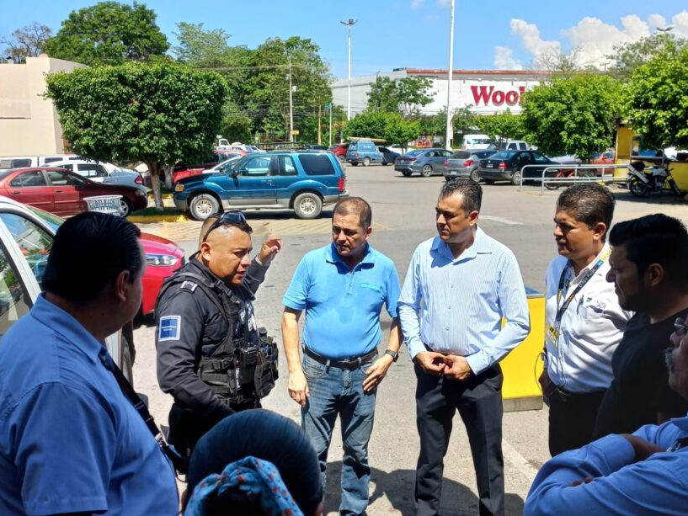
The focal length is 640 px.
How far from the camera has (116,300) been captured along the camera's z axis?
1825 mm

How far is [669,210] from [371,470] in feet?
57.9

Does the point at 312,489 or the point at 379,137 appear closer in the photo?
the point at 312,489

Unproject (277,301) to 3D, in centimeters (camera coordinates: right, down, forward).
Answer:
(-94, 62, 896)

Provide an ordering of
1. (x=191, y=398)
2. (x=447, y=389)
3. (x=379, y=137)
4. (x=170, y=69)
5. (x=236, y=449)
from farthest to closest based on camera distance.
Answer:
(x=379, y=137)
(x=170, y=69)
(x=447, y=389)
(x=191, y=398)
(x=236, y=449)

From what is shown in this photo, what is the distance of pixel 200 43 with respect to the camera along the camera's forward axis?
70752mm

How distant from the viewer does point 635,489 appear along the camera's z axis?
4.40 feet

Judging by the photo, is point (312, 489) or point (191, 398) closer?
point (312, 489)

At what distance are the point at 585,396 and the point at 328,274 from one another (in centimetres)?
147

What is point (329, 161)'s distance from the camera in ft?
58.4

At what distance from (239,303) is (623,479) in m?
2.07

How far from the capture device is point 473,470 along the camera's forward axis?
436 cm

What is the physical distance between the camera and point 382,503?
390 cm

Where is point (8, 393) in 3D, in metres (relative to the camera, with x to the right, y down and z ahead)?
(-0.84, 0.34, 1.60)

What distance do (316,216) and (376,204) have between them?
14.0ft

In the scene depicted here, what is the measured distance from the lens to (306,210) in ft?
58.2

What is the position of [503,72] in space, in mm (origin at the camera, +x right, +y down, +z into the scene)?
(18249, -21243, 72740)

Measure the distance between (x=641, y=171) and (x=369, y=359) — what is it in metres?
21.2

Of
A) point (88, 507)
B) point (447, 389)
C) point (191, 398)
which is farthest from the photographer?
point (447, 389)

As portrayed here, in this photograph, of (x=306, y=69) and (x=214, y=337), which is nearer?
(x=214, y=337)

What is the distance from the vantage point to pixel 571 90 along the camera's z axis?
86.2ft

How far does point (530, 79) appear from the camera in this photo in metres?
73.1

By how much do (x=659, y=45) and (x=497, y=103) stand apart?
73.2ft
